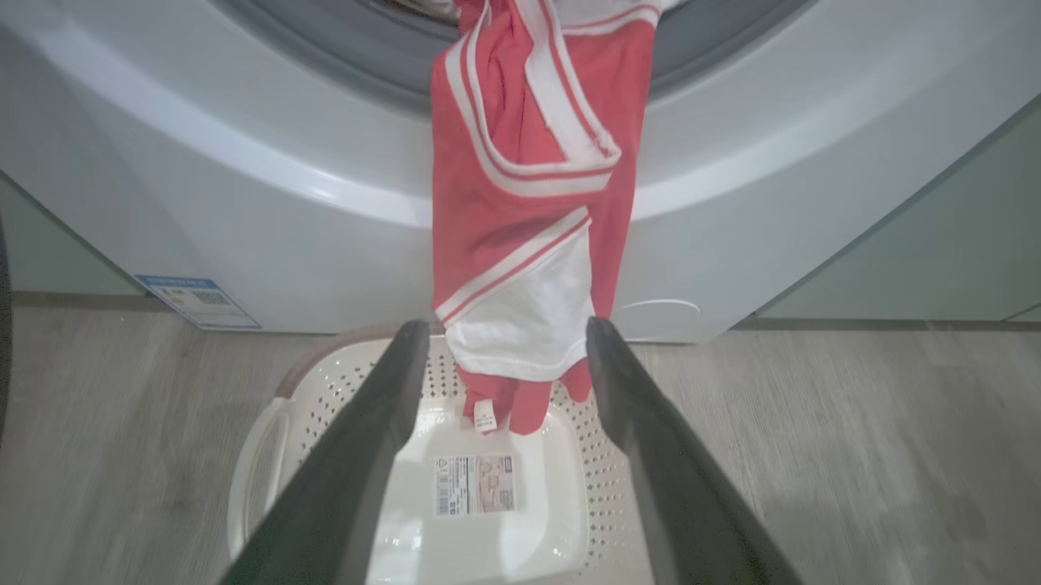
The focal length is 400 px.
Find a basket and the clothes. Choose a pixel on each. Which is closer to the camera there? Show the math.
Basket: pixel (308, 407), depth ~ 34.9 cm
Clothes: pixel (520, 204), depth ~ 20.9 cm
Comparison: 20.9 < 34.9
Closer to the camera: clothes
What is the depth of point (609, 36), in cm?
20.1
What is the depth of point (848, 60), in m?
0.204
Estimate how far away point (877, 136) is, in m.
0.227
